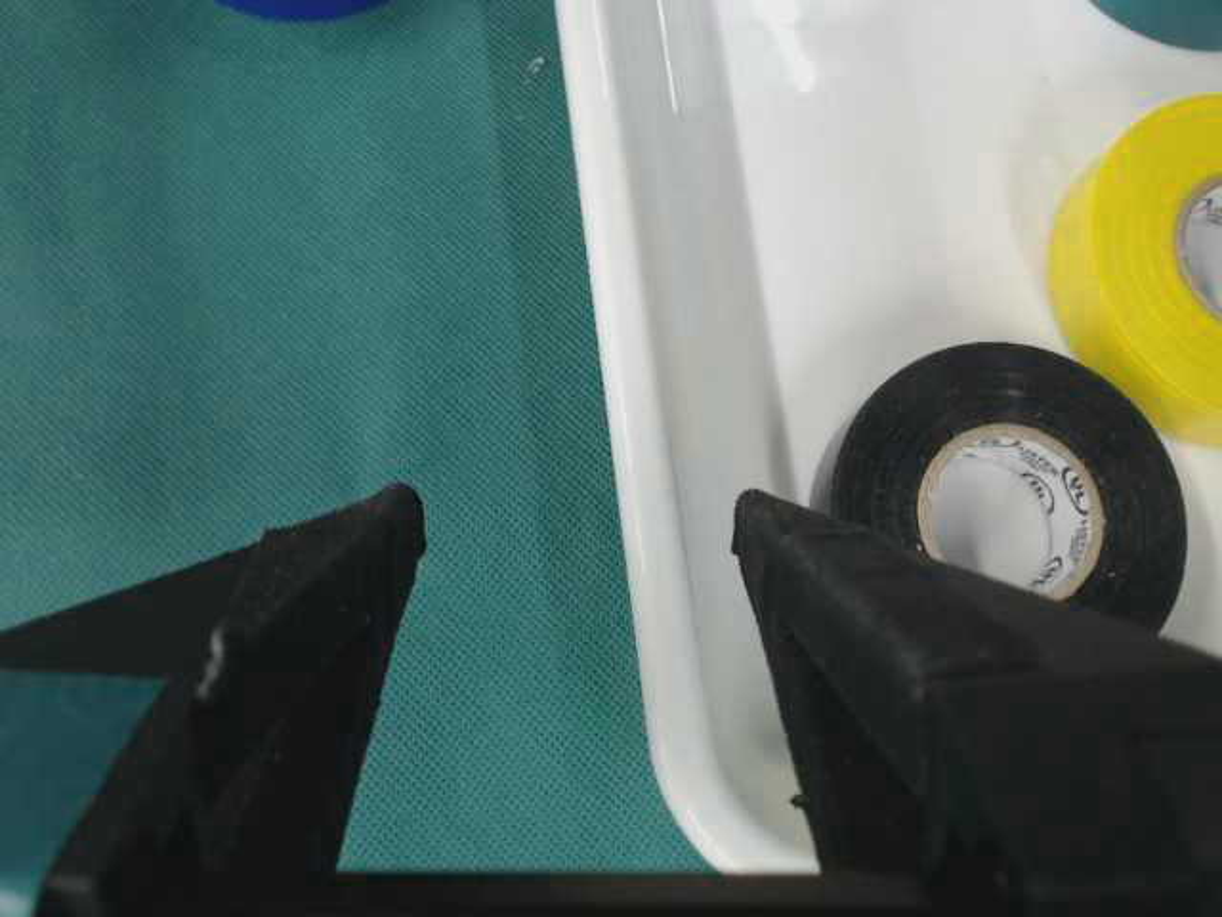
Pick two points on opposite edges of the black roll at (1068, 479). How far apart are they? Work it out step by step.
Actual size ~ 6.6 cm
Edges: (860, 410), (1185, 519)
Size in pixels = sqrt((1185 - 860)**2 + (519 - 410)**2) = 343 px
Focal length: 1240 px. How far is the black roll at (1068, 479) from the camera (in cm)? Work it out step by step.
Depth = focal length * actual size / size in pixels = 1240 * 6.6 / 343 = 23.9 cm
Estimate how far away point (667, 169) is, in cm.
26.9
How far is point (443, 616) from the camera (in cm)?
24.7
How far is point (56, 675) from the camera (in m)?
0.087
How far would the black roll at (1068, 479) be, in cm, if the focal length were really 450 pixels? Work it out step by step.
Depth = focal length * actual size / size in pixels = 450 * 6.6 / 343 = 8.7 cm
